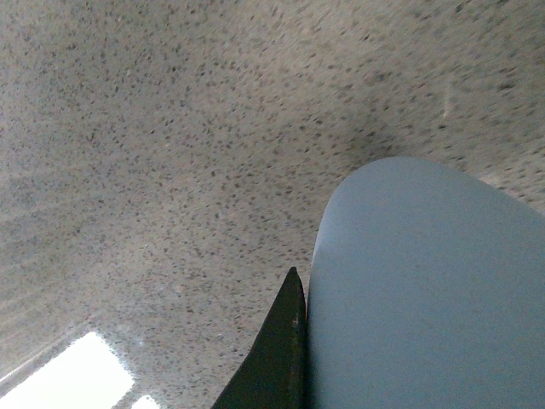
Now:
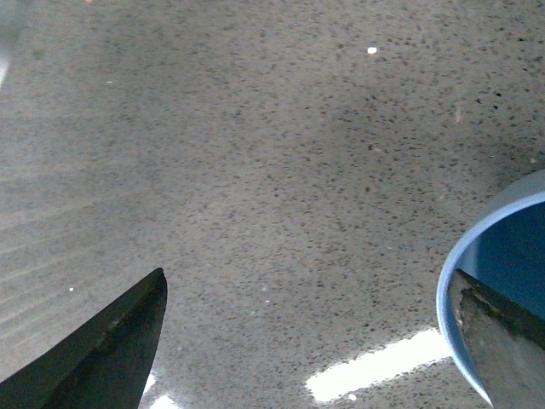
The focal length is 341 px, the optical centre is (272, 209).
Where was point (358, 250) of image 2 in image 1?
[216, 277]
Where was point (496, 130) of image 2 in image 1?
[324, 159]
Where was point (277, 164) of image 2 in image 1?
[135, 188]
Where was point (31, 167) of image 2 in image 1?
out of view
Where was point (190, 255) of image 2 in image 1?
[71, 278]
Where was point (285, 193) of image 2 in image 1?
[146, 218]
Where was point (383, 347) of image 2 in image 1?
hidden
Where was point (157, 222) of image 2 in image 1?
[39, 244]
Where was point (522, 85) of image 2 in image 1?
[341, 114]
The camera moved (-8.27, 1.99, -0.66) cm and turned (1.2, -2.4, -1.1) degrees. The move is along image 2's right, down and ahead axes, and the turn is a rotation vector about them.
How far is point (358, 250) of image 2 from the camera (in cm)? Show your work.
In image 1: (216, 277)
Lens distortion: small
Without the rotation = (216, 277) rotated by (-1.2, 2.4, 1.1) degrees = (229, 283)
Shift in x = 229 - 358 = -129 px
Pixels from centre = 229 - 272 = -43 px
Depth = (focal length * move right - pixels from centre * move ahead) / shift = (341 * (-8.27) - (-43) * (-0.66)) / (-129) = (-2820.07 - 28.38) / (-129) = -2848.45 / (-129) = 22.1 cm
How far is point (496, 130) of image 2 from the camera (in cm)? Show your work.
In image 1: (324, 159)
Lens distortion: small
Without the rotation = (324, 159) rotated by (-1.2, 2.4, 1.1) degrees = (339, 167)
Shift in x = 339 - 496 = -157 px
Pixels from centre = 339 - 272 = 67 px
Depth = (focal length * move right - pixels from centre * move ahead) / shift = (341 * (-8.27) - 67 * (-0.66)) / (-157) = (-2820.07 - (-44.22)) / (-157) = -2775.85 / (-157) = 17.7 cm
